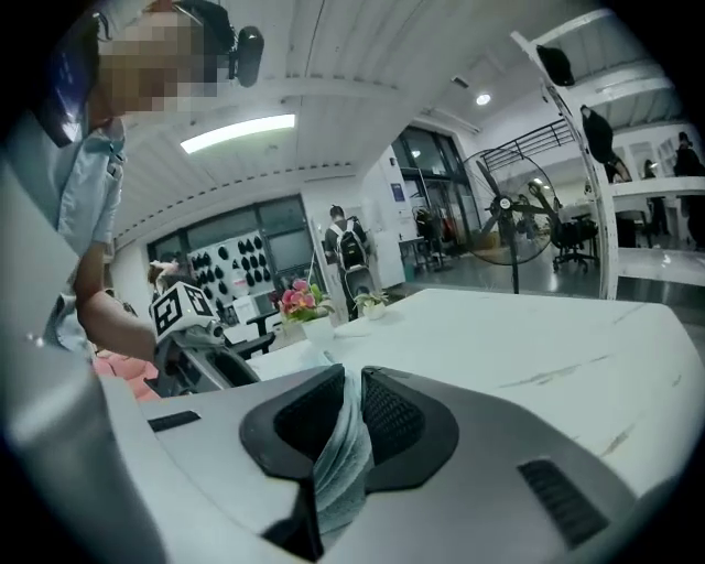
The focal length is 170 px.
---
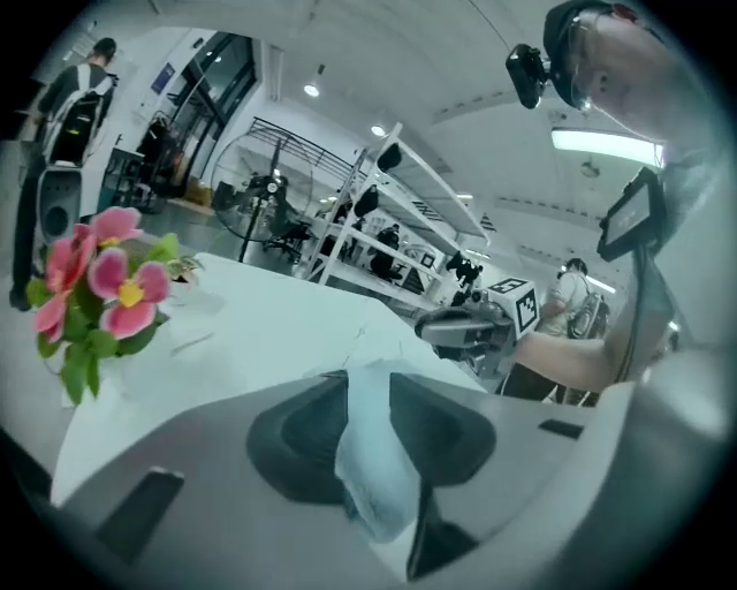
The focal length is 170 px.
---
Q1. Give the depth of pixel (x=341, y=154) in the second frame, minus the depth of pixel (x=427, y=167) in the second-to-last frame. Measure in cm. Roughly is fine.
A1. 144 centimetres

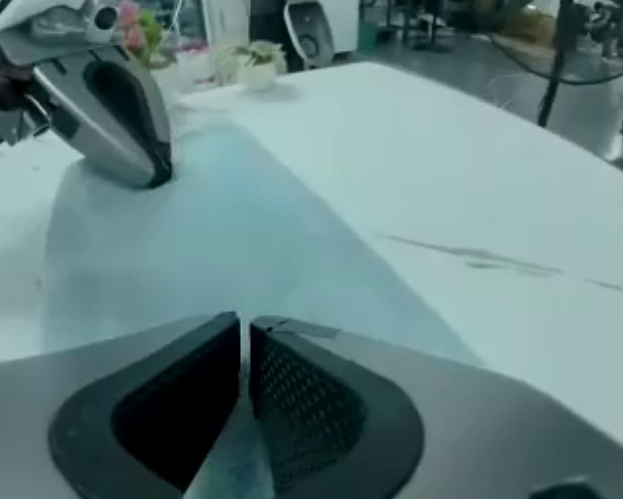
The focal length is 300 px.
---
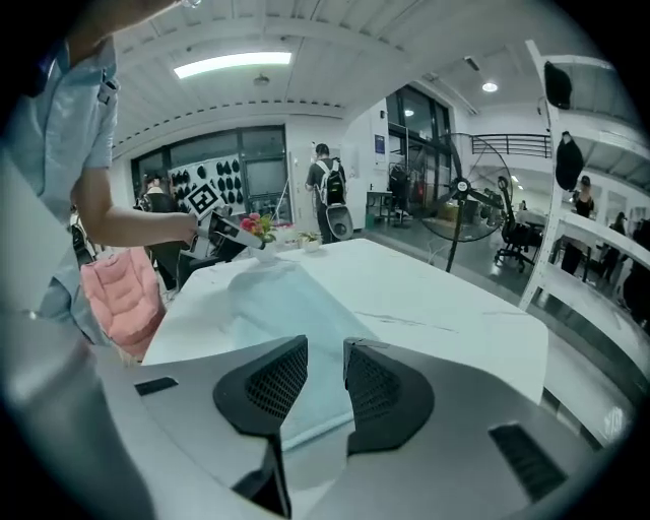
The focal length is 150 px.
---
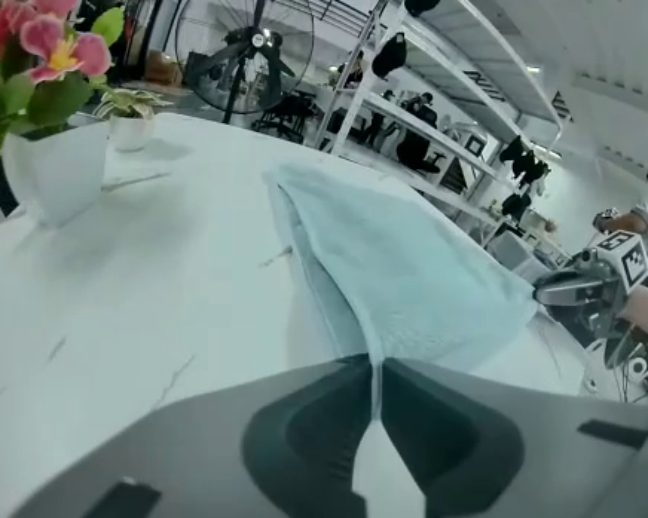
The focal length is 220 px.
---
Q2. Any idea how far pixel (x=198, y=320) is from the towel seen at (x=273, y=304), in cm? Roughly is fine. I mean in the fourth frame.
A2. ~16 centimetres

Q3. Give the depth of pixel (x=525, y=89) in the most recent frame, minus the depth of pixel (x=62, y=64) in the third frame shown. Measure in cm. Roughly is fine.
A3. 101 centimetres

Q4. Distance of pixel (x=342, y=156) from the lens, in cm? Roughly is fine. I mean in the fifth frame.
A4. ~129 centimetres

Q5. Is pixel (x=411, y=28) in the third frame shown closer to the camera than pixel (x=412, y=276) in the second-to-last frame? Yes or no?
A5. no

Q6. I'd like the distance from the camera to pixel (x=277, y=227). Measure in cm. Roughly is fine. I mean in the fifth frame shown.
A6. ~22 centimetres

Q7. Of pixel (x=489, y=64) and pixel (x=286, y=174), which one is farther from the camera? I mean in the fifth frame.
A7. pixel (x=489, y=64)

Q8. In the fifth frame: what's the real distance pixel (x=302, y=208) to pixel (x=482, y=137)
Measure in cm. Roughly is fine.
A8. ~202 centimetres

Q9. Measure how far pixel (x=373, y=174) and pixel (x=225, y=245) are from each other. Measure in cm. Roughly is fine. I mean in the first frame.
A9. ~340 centimetres

